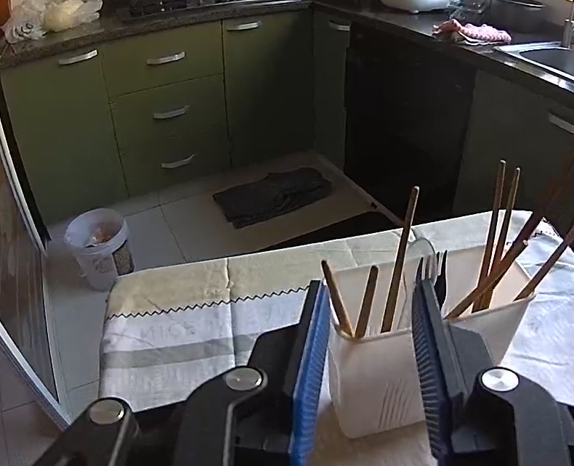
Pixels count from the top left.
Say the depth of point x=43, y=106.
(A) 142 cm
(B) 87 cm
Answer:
A
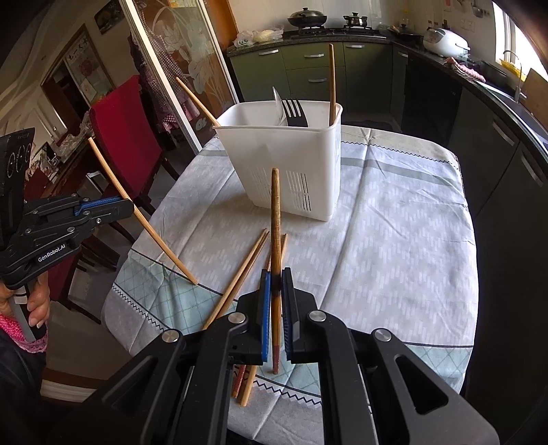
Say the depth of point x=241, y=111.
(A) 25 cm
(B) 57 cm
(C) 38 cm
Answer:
A
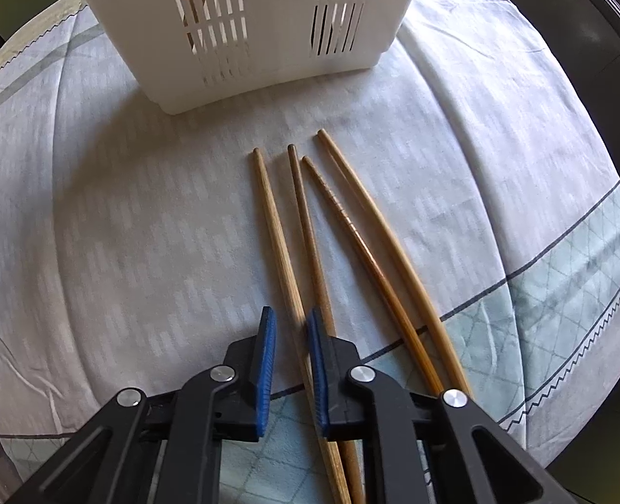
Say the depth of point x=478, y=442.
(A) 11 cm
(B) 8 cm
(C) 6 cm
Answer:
C
